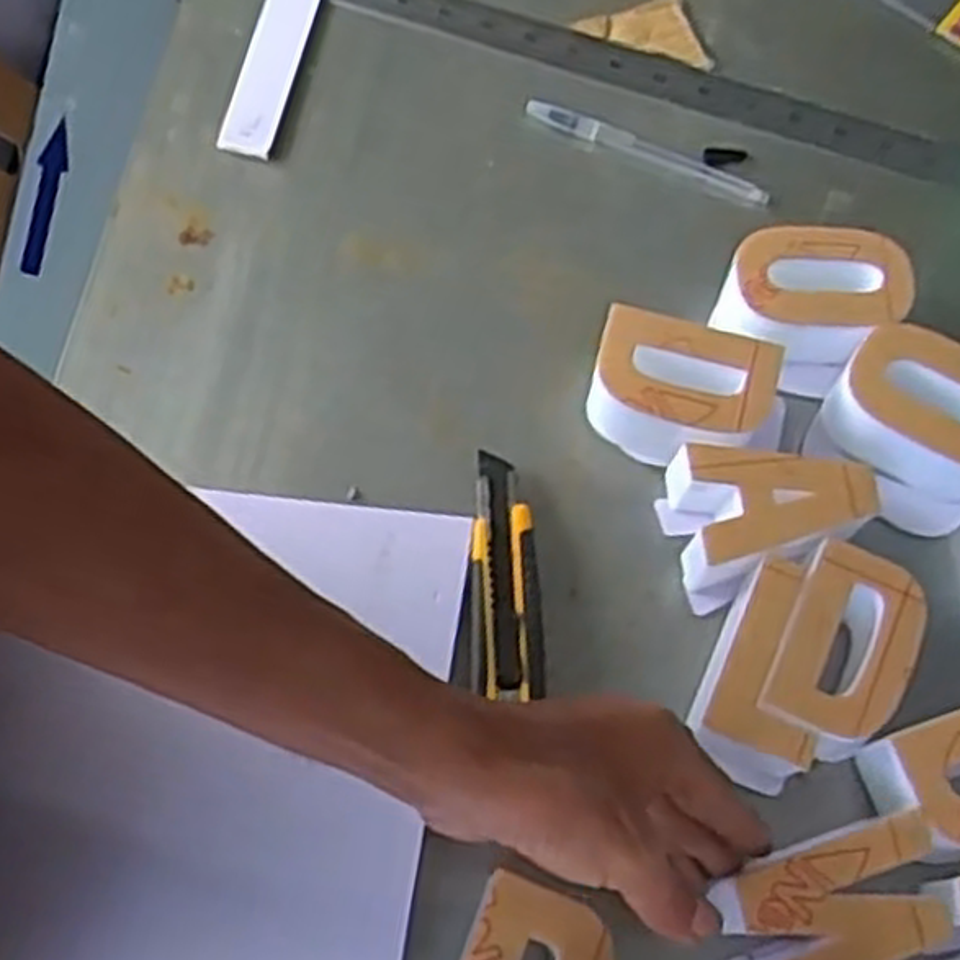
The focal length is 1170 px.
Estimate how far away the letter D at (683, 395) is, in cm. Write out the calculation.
Edge pixels: (591, 376), (779, 422)
True span parallel to the image plane ≈ 9.2 cm
Span in the image = √((779 - 591)² + (422 - 376)²) = 194 px
Distance from the camera = focal length × true span / span in the image = 1170 × 9.2 / 194 = 55.5 cm
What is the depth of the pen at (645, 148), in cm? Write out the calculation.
Edge pixels: (525, 105), (769, 199)
True span parallel to the image plane ≈ 14.1 cm
Span in the image = √((769 - 525)² + (199 - 105)²) = 261 px
Distance from the camera = focal length × true span / span in the image = 1170 × 14.1 / 261 = 63.2 cm
